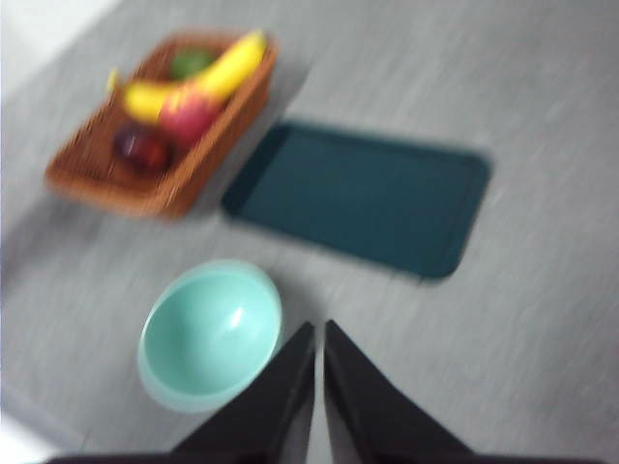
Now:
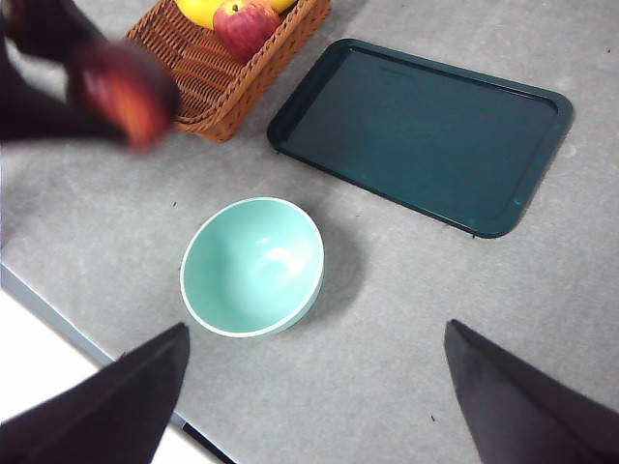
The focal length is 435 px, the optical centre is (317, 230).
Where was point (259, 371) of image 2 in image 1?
hidden
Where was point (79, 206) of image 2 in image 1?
[34, 293]
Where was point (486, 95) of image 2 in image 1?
[416, 157]
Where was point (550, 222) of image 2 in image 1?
[486, 262]
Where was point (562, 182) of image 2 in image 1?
[491, 226]
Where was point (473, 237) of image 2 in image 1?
[420, 282]
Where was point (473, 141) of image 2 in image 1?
[409, 197]
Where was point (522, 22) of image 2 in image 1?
[439, 96]
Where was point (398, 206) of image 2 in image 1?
[350, 261]
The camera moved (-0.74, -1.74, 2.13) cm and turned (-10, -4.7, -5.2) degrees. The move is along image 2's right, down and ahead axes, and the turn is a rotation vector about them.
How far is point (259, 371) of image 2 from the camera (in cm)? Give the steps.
Match in image 1: hidden, so can't triangulate
Depth by eye ≈ 36.5 cm
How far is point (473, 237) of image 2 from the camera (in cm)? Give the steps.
Match in image 1: (420, 282)
Lens distortion: small
With the camera's turn undone = (420, 282) rotated by (10, 4.7, 5.2) degrees = (456, 217)
Parallax in y = 217 - 237 = -20 px
Pixels from centre = 217 - 230 = -13 px
Depth = (focal length * move down - pixels from centre * move ahead) / parallax = (435 * (-1.74) - (-13) * 2.13) / (-20) = (-756.9 - (-27.69)) / (-20) = -729.21 / (-20) = 36.5 cm
